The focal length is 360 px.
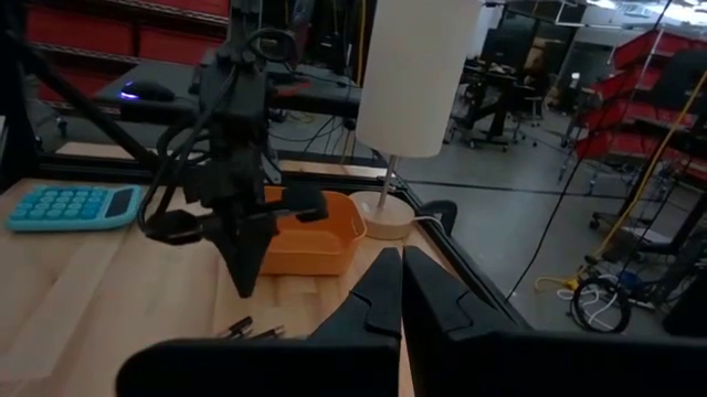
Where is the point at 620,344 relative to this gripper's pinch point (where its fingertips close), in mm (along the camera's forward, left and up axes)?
(-75, -15, 4)

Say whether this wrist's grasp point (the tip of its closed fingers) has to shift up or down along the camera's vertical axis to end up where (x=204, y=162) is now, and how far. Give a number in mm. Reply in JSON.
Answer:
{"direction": "up", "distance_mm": 55}

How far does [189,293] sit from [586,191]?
4.34m

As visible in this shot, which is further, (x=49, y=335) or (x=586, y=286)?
(x=586, y=286)

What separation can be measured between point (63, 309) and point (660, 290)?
2926 millimetres

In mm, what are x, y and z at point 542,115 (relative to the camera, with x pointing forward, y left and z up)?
(5040, -2633, 1203)

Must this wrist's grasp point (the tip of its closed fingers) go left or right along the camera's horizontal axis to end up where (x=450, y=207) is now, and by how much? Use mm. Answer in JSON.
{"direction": "right", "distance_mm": 190}

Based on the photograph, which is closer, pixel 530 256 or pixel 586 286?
pixel 586 286

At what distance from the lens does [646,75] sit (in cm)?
322.3

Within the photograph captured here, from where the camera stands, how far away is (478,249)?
94.22 inches

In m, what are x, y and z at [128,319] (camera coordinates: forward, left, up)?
(0.404, 0.260, -0.136)

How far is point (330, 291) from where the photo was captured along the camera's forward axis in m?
0.52

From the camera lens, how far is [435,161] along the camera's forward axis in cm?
391.8

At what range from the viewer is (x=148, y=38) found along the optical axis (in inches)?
86.63

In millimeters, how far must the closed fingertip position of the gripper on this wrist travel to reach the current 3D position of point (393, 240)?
569

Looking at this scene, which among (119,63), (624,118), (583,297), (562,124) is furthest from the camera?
(562,124)

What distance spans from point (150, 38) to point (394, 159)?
2259mm

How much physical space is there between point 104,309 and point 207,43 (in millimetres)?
2299

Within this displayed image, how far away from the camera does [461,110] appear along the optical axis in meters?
4.79

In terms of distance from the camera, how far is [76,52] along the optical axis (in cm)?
211.2

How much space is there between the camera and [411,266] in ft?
0.29

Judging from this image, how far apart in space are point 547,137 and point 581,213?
2.23m

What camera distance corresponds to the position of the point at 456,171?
147.40 inches

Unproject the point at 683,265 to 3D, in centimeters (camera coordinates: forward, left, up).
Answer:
(218.5, -200.9, -40.1)

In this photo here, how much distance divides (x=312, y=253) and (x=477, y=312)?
0.46 m

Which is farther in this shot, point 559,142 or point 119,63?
point 559,142

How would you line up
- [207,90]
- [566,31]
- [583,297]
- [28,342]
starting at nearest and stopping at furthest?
[207,90], [28,342], [583,297], [566,31]
